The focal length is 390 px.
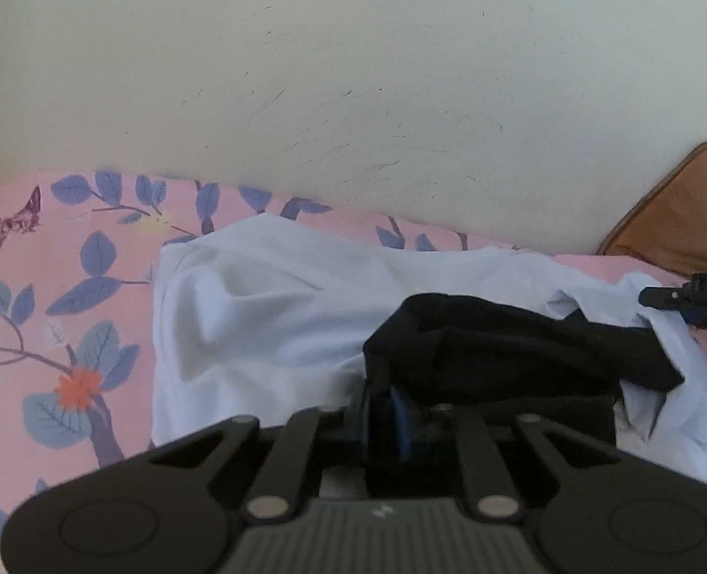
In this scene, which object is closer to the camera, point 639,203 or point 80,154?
point 80,154

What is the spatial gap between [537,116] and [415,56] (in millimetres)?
115

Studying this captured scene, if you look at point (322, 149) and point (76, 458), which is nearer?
point (76, 458)

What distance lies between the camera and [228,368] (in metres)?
0.145

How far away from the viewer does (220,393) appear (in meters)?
0.131

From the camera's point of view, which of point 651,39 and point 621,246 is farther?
point 621,246

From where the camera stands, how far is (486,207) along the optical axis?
326mm

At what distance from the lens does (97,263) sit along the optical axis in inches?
7.99

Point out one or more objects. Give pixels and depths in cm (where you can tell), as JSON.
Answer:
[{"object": "cream wall", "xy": [372, 70], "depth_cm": 24.6}, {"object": "pink floral bedsheet", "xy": [22, 306]}, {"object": "pale blue-white garment", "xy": [267, 306], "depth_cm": 16.3}, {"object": "black garment", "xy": [504, 352]}]

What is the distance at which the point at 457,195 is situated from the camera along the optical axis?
1.034 feet

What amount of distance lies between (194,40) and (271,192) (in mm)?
135

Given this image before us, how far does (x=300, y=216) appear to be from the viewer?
0.910 ft

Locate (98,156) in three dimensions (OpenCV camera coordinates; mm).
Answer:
(-210, -106, 254)

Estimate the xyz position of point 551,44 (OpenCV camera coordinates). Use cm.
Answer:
(15.2, -19.4, 23.3)

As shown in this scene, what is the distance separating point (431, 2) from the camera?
0.215 m

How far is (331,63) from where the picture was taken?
0.790 ft

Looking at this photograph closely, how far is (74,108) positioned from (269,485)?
0.318 metres

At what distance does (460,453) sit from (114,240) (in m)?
0.244
